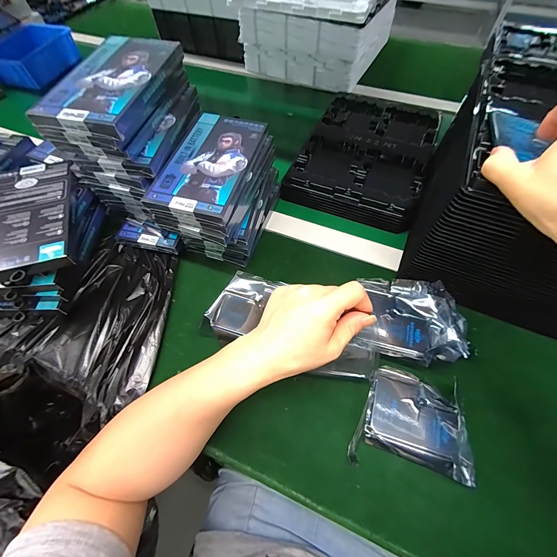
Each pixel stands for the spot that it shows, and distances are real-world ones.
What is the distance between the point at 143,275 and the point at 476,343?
18.07 inches

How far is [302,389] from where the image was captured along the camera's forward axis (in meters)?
0.322

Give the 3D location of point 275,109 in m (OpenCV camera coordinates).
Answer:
(-0.010, -0.474, 0.776)

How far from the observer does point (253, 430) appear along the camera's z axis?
0.996 ft

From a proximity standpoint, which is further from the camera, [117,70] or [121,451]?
[117,70]

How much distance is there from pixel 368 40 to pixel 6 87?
0.873 meters

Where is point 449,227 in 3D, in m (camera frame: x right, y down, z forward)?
(0.180, -0.053, 0.292)

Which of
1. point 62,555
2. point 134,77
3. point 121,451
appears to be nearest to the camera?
point 62,555

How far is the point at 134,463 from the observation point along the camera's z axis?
0.242 metres

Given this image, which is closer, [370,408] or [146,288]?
[370,408]

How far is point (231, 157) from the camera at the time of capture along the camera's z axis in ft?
1.092

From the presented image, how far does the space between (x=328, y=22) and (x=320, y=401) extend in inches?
26.81

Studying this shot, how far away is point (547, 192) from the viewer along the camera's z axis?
0.637 ft

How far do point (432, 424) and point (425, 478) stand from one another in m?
0.051

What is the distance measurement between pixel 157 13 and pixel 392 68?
626 mm

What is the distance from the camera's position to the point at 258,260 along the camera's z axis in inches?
16.48

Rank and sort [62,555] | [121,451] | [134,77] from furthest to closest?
[134,77] > [121,451] > [62,555]

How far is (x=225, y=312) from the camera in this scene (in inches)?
13.12

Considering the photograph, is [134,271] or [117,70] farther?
[134,271]

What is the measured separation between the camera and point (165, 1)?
2.308 feet

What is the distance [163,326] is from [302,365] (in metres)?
0.213

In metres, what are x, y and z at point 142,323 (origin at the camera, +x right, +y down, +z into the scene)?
(-0.178, 0.059, 0.361)

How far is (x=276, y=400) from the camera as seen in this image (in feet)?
1.041
